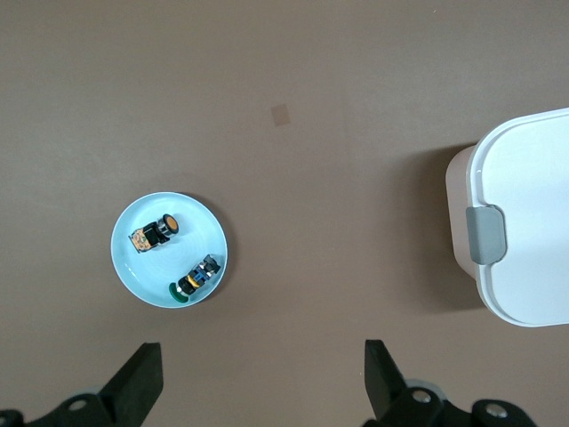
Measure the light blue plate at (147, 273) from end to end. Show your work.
Real span: about 18.4 cm
Edge pixels: (111, 250), (227, 250)
Span in pixels = 227 - 111 = 116 px
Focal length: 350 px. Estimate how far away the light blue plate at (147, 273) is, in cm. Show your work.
Distance from the camera = focal length * real span / span in pixels = 350 * 18.4 / 116 = 55.5 cm
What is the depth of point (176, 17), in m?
0.51
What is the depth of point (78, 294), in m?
0.57
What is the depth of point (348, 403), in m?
0.57
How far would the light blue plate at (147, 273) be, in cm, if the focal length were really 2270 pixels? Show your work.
Distance from the camera = focal length * real span / span in pixels = 2270 * 18.4 / 116 = 360.1 cm
